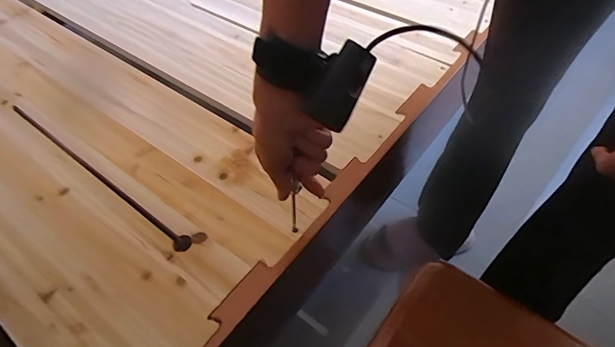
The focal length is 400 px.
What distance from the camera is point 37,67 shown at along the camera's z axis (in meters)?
0.76

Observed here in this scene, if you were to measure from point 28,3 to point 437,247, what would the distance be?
103.4 centimetres

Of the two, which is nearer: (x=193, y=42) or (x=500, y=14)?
(x=500, y=14)

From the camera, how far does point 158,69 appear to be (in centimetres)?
73.5

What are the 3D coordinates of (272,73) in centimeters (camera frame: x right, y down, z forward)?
(-3.0, -8.5, 34.0)

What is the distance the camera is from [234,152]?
598mm

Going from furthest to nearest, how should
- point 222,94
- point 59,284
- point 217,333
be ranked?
point 222,94, point 59,284, point 217,333

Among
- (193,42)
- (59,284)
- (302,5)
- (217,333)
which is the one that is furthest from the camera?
(193,42)

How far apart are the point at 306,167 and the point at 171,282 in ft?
0.71

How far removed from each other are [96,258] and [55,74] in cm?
42.6

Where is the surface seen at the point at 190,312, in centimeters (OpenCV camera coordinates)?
(-13.0, 15.5, 44.7)

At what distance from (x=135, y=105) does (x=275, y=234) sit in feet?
1.13

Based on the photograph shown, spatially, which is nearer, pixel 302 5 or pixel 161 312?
pixel 302 5

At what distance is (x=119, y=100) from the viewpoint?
0.66 m

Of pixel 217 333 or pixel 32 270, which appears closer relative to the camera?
pixel 217 333

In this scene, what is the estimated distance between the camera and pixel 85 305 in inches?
18.03

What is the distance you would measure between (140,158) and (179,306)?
246 millimetres

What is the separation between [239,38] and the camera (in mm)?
797

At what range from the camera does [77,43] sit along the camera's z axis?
2.603ft

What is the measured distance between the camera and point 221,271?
18.69 inches

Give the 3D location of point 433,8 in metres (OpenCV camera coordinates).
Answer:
(0.263, -0.345, 0.828)

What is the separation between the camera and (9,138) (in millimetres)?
651

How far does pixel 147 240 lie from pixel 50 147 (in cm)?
28.2
